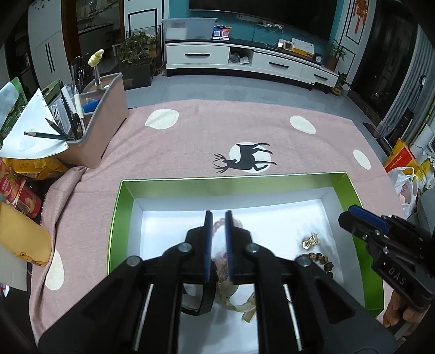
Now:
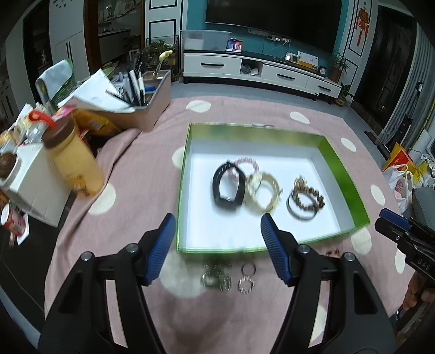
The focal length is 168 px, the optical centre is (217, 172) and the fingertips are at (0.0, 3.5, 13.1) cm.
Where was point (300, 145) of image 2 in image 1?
[309, 188]
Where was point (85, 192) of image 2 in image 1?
[36, 263]
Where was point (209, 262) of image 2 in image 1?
out of view
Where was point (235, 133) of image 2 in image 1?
[206, 185]
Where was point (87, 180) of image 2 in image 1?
[32, 254]
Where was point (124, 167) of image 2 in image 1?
[68, 228]
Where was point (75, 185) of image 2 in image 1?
[23, 259]
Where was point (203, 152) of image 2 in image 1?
[159, 209]
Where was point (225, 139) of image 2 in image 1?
[190, 195]
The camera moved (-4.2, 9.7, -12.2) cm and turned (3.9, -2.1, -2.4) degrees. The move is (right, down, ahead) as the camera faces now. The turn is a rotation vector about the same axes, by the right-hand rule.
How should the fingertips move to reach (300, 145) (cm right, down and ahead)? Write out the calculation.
Same point in image 1: (309, 188)
Lens distortion: too large to triangulate
Estimated depth ≈ 31.5 cm
Right of the camera ≈ 17.4 cm
Down from the camera ≈ -5.6 cm
From the fingertips = (right, down, depth) − fingertips = (17.4, -5.6, 31.5) − (0.0, 3.5, 13.1) = (17.4, -9.1, 18.4) cm
Is that point where the fingertips would close? no
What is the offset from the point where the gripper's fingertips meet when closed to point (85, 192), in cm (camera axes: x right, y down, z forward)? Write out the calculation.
Same point in image 1: (36, 263)
Lens distortion: too large to triangulate
Estimated depth ≈ 22.2 cm
Right of the camera ≈ -22.9 cm
Down from the camera ≈ 3.4 cm
From the fingertips = (right, down, depth) − fingertips = (-22.9, 3.4, 22.2) − (0.0, 3.5, 13.1) = (-22.9, -0.1, 9.1) cm
Is that point where the fingertips would close? no
